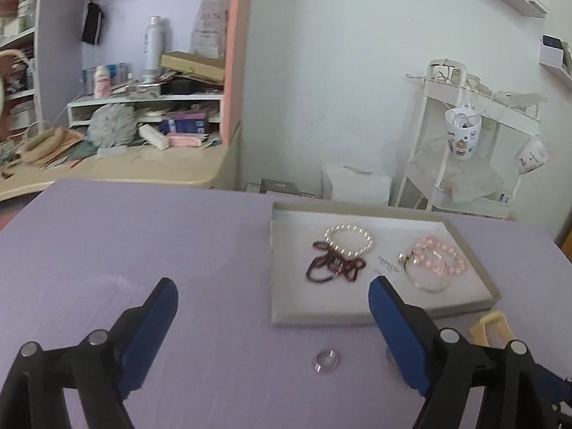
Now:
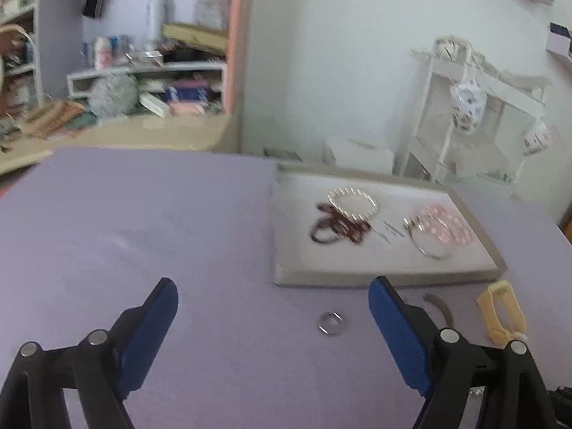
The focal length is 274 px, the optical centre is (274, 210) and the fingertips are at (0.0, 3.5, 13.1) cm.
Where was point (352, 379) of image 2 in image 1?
[346, 413]
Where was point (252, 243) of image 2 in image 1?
[249, 284]
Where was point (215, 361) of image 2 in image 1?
[213, 398]
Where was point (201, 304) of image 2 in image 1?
[198, 345]
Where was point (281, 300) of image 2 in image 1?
[277, 341]
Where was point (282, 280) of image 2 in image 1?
[278, 321]
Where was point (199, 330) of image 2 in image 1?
[197, 369]
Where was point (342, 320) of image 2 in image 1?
[336, 358]
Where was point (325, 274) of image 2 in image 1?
[320, 314]
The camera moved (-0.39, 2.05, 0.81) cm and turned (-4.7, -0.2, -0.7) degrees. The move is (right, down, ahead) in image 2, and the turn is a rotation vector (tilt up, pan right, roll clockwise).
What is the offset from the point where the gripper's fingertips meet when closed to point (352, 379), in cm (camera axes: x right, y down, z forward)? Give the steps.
In image 1: (346, 413)
Lens distortion: too large to triangulate
Depth ~ 17.7 cm
Right of the camera ~ 6.1 cm
Down from the camera ~ 13.1 cm
Offset = (right, down, depth) - fingertips = (6.1, 13.1, 17.7) - (0.0, 3.5, 13.1) = (6.1, 9.6, 4.6) cm
Between the fingers? no
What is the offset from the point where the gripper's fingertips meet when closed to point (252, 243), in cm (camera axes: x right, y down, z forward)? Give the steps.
In image 1: (249, 284)
Lens distortion: too large to triangulate
Depth ~ 28.5 cm
Right of the camera = (x - centre x) * depth / focal length = (252 - 274) * 28.5 / 274 = -2.3 cm
Down from the camera = (y - centre y) * depth / focal length = (243 - 210) * 28.5 / 274 = 3.4 cm
Offset = (right, down, depth) - fingertips = (-2.3, 3.4, 28.5) - (0.0, 3.5, 13.1) = (-2.3, -0.1, 15.4) cm
Between the fingers? no
